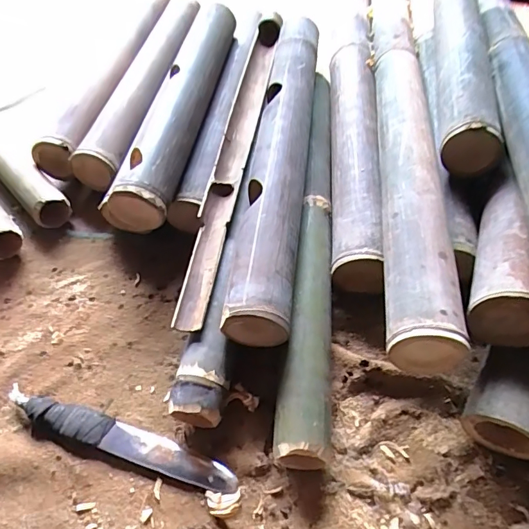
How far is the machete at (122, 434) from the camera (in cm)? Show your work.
Opposite edges: (10, 399), (237, 481)
Actual size ≈ 27.0 cm
Apparent size = √((237 - 10)² + (481 - 399)²) = 241 px
Focal length ≈ 440 px
Distance from the camera = focal length · actual size / apparent size = 440 · 27.0 / 241 = 49.3 cm
